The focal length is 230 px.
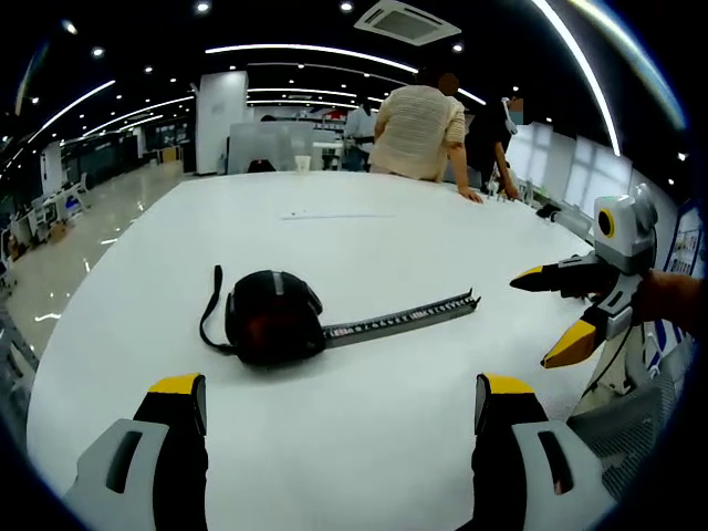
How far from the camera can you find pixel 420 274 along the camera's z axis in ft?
1.250

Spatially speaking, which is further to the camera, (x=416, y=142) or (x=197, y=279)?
(x=416, y=142)

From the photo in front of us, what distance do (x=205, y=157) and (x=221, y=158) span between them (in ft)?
1.310

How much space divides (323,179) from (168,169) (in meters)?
5.256

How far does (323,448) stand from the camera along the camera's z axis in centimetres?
14.9

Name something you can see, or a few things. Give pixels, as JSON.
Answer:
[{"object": "ceiling vent", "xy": [401, 20]}]

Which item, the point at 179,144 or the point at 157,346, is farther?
the point at 179,144

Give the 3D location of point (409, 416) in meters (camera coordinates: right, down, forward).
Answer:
(0.056, 0.135, 0.179)

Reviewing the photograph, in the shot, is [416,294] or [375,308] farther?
[416,294]

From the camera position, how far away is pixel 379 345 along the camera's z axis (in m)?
0.250

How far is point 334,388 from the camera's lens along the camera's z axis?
200mm

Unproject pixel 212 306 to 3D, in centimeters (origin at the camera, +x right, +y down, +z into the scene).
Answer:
(-17.3, 4.8, 26.0)

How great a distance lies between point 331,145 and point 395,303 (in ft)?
10.948

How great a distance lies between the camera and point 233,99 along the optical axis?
3.527 m

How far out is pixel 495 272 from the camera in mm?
424

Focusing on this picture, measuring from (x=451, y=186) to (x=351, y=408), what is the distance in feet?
4.641

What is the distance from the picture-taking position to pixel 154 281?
28.2 cm

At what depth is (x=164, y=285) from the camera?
11.00 inches
